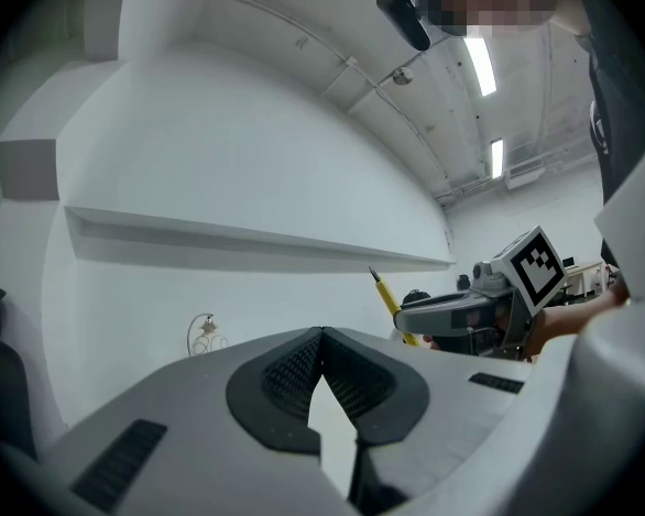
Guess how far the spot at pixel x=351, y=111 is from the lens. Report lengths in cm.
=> 137.6
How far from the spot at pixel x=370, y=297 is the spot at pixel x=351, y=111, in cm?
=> 184.7
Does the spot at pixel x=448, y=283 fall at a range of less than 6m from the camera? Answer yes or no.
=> yes
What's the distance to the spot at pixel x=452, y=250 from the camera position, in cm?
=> 305.3
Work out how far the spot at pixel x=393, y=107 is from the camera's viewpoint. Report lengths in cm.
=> 132.9
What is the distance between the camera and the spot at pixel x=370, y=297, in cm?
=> 119.0
